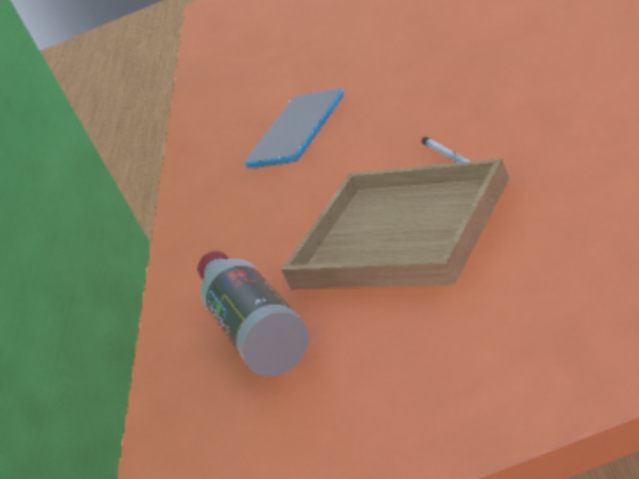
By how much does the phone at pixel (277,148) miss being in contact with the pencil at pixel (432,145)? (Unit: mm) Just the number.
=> 148
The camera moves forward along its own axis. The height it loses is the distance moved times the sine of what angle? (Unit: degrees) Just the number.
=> 29
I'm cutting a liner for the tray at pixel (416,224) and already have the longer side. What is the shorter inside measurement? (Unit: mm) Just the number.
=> 133
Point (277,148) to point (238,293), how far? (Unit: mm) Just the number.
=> 335
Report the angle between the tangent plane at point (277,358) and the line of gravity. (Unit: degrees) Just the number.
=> 0
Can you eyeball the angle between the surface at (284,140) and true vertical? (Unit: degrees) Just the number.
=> 90
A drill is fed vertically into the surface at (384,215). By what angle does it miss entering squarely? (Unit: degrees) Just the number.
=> 0
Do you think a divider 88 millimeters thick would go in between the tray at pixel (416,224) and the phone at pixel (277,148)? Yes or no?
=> yes
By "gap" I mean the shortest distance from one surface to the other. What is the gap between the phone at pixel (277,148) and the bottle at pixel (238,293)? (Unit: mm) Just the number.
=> 201
